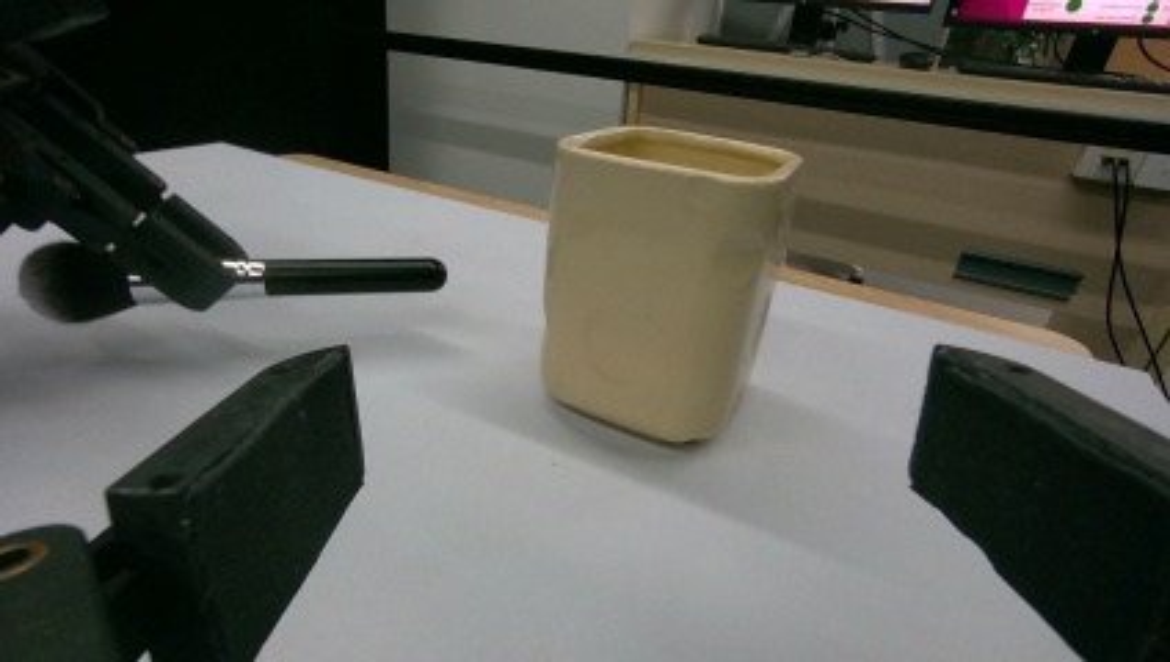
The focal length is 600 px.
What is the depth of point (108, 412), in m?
0.23
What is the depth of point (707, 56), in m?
1.30
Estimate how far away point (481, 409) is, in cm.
25.3
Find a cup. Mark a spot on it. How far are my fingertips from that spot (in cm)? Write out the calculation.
Where the fingertips would meet: pixel (631, 365), depth ≈ 11.2 cm
Cup: pixel (669, 282), depth ≈ 20.5 cm
Forward = object depth - fingertip depth = 20.5 - 11.2 = 9.3 cm
Right of the fingertips ≈ 2.0 cm
Down from the fingertips ≈ -2.3 cm
Distance = √(forward² + right² + down²) = √(9.3² + 2.0² + (-2.3)²) = 9.8 cm
